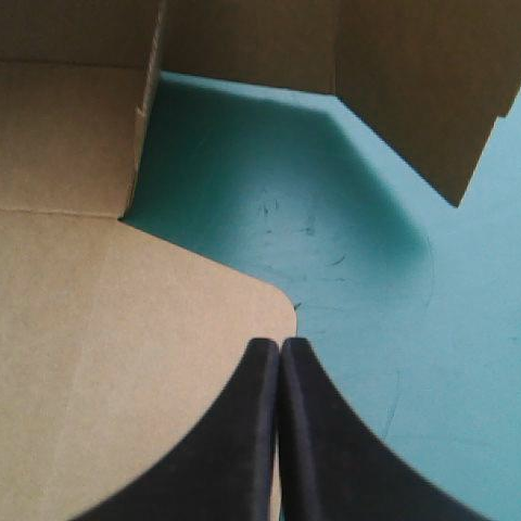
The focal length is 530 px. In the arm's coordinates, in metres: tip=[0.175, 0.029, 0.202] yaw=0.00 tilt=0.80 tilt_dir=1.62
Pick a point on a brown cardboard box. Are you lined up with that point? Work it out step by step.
Brown cardboard box: at (74, 326)
Going straight down, the gripper lands at: (284, 425)
Gap right in the image ~ -0.090 m
Gap up in the image ~ 0.038 m
Image right, in the arm's axes = (cos(yaw), sin(yaw)) = (cos(0.00), sin(0.00)) = (1.000, 0.000)
Image up, in the arm's axes = (-sin(yaw), cos(yaw)) = (0.000, 1.000)
Move = gap right * image right + gap up * image up = -0.090 * (1.000, 0.000) + 0.038 * (0.000, 1.000) = (-0.090, 0.038) m
New position = tip + move = (0.175, 0.029) + (-0.090, 0.038) = (0.085, 0.067) m
Length of the move = sqrt((-0.090)**2 + 0.038**2) = 0.098 m
Lined up (within 0.02 m)? 0.098 >= 0.02, so no
